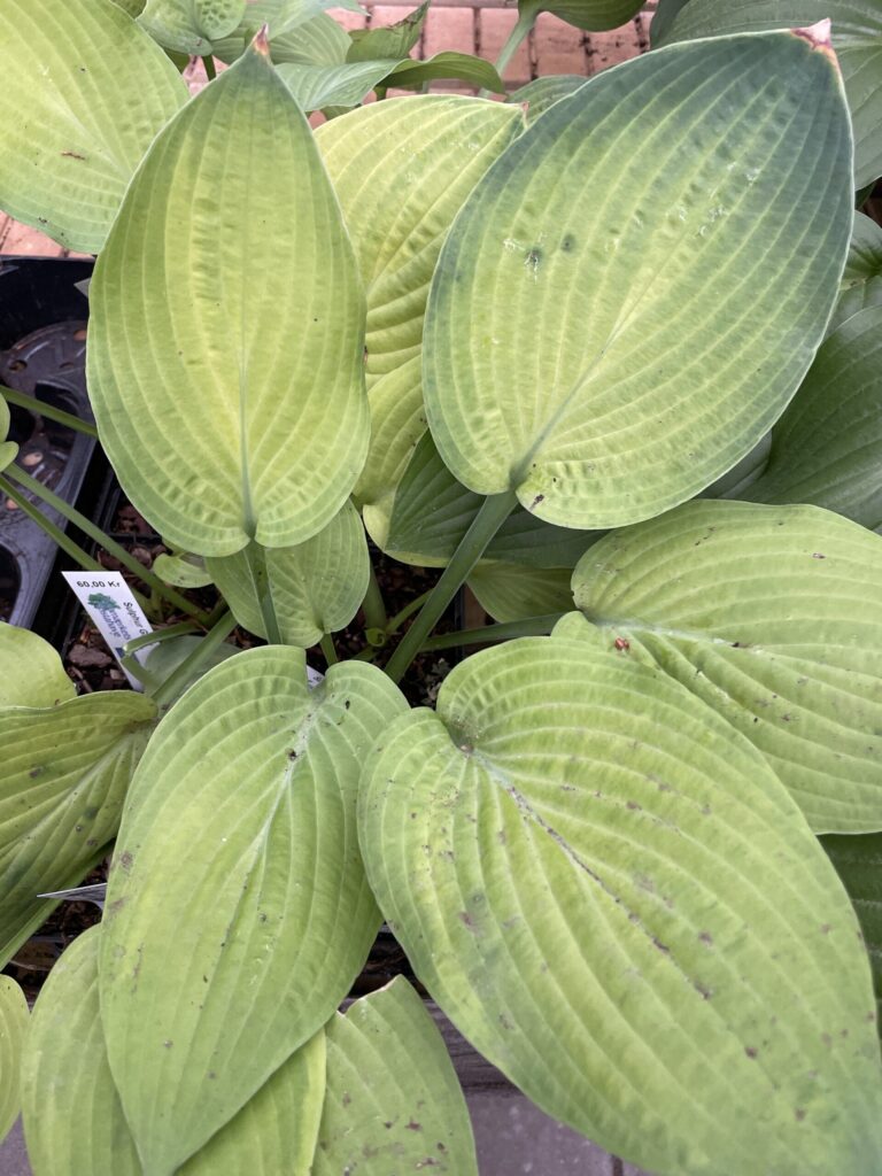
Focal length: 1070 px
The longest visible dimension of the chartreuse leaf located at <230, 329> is 172 mm.
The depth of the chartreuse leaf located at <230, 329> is 380 mm.
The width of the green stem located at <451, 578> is 10 mm.
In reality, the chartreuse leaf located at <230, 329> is 95 mm wide.
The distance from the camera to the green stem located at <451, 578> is 479 mm.
